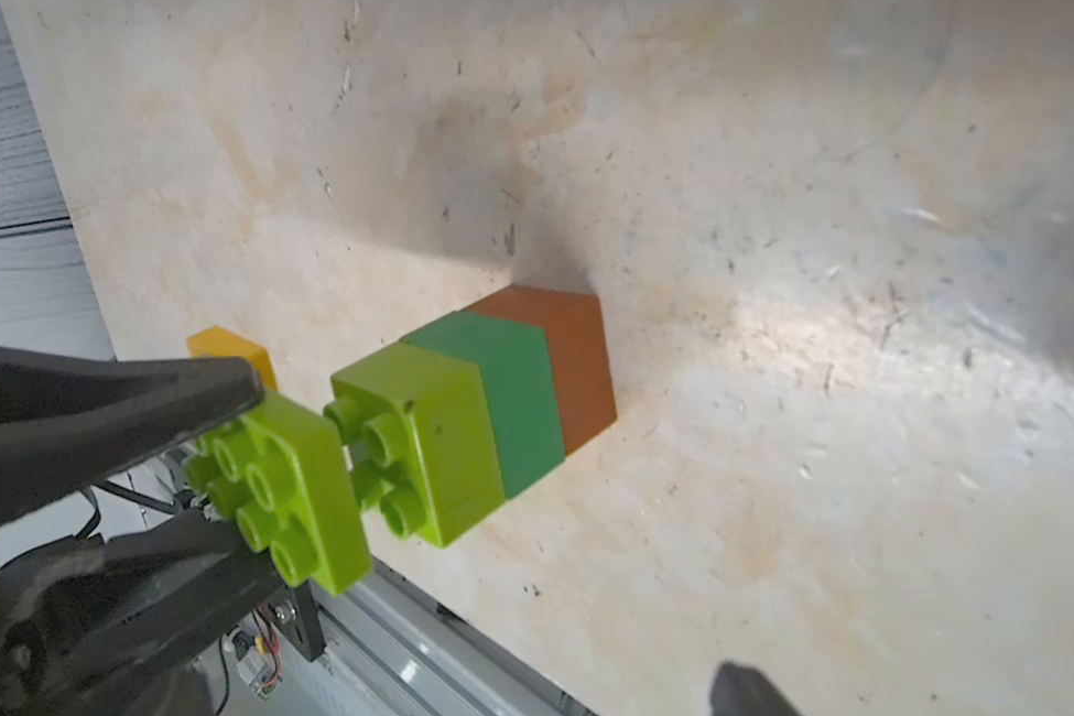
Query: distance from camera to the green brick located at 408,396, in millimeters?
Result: About 146 millimeters from the camera.
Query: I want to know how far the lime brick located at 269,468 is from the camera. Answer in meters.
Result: Around 0.134 meters.
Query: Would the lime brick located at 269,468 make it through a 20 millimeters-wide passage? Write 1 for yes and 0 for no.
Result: 0
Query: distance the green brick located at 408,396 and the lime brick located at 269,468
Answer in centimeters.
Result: I get 2.9 centimeters.
